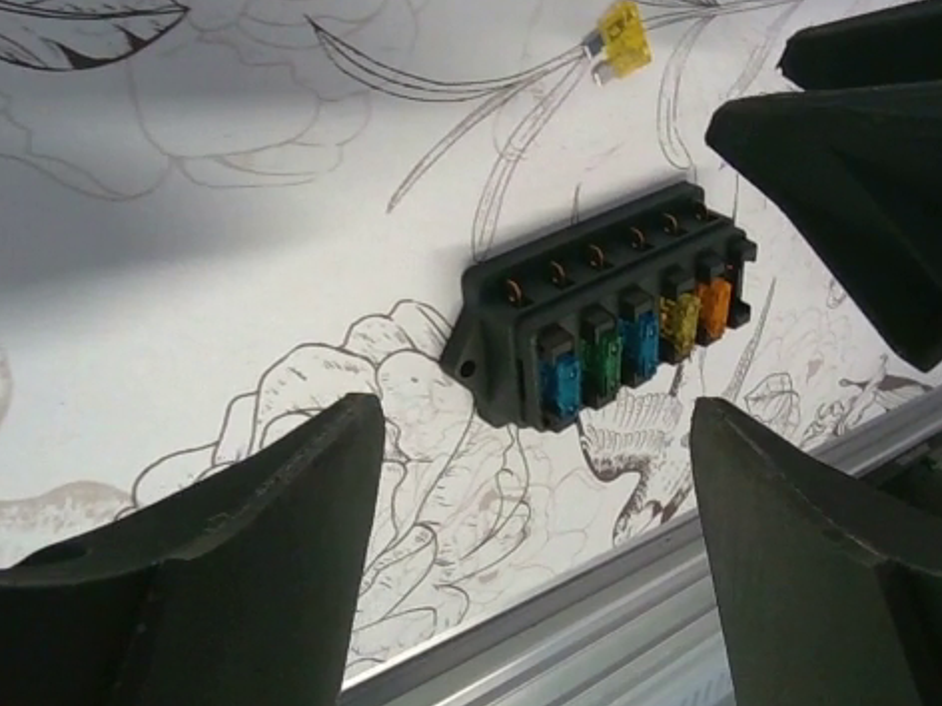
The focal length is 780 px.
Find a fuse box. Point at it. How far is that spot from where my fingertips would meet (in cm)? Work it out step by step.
Where the fingertips would meet: at (511, 410), depth ≈ 15.0 cm
Fuse box: at (571, 318), depth ≈ 21.3 cm
Ahead = object depth - fingertip depth = 21.3 - 15.0 = 6.3 cm
Right of the fingertips ≈ 1.4 cm
Down from the fingertips ≈ -1.7 cm
Distance = √(ahead² + right² + down²) = √(6.3² + 1.4² + (-1.7)²) = 6.7 cm
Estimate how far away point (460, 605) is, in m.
0.271
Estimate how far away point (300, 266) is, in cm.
18.4
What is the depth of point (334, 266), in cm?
19.0
